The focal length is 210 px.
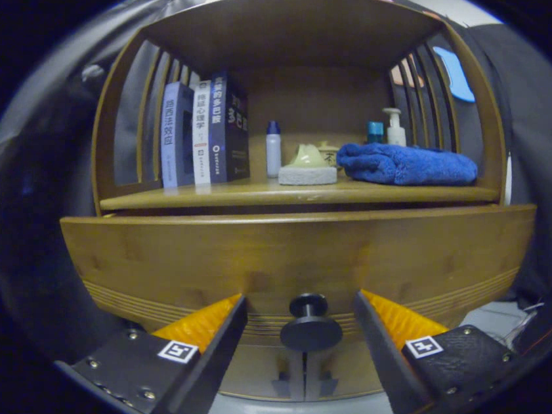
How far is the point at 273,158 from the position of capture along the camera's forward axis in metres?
0.430

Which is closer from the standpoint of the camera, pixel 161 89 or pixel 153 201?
pixel 153 201

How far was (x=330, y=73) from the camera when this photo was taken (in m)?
0.464

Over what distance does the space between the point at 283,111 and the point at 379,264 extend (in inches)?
19.46

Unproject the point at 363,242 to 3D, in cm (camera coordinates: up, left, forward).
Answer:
(-2.7, -5.7, 13.2)

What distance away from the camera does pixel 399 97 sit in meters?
0.427

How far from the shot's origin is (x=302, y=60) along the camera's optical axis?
433 mm

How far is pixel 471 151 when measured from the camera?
465 millimetres

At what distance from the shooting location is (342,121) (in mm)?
488

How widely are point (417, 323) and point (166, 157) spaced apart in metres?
0.439

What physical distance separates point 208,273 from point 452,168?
0.945 ft

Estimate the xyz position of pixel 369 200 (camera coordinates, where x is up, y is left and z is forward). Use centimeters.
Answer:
(0.7, -8.3, 18.0)

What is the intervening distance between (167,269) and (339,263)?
0.131 meters

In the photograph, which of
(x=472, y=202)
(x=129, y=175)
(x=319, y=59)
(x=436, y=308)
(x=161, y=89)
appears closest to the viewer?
(x=436, y=308)

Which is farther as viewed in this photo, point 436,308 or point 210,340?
point 436,308

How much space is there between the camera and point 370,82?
455 millimetres

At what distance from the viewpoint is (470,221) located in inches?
4.80

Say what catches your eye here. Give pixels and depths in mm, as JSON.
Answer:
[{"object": "round dark knob", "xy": [310, 325], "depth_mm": 113}, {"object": "smooth wooden drawer", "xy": [296, 254], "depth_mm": 136}, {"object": "plush folded blue towel", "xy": [406, 164], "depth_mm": 195}, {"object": "worktop", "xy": [296, 195], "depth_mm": 189}]
